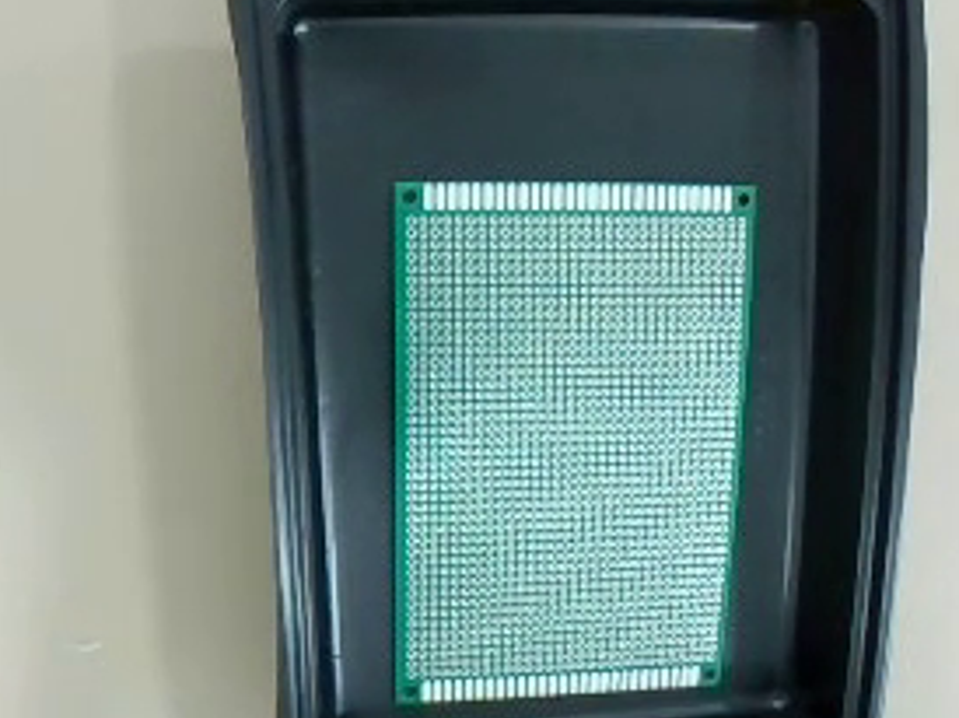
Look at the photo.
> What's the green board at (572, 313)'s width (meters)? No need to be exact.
0.08 meters
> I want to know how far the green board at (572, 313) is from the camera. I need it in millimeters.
264 millimeters
